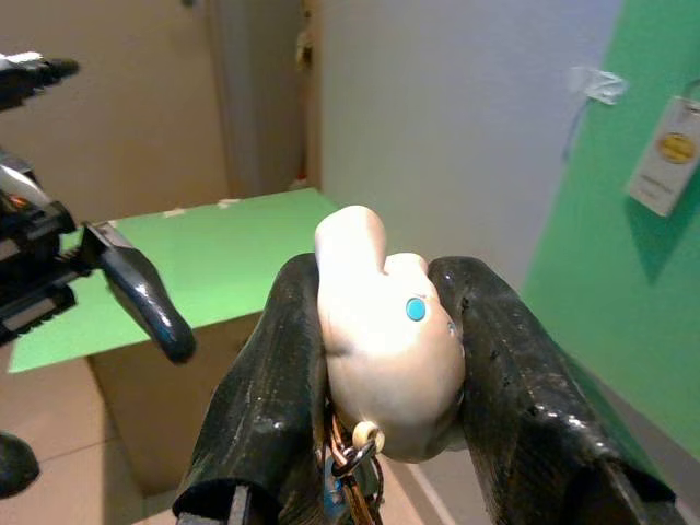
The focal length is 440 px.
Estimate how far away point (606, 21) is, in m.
0.379
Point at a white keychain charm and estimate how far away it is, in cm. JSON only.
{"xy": [385, 327], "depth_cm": 7.0}
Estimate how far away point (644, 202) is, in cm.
35.7
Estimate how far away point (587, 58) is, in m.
0.402
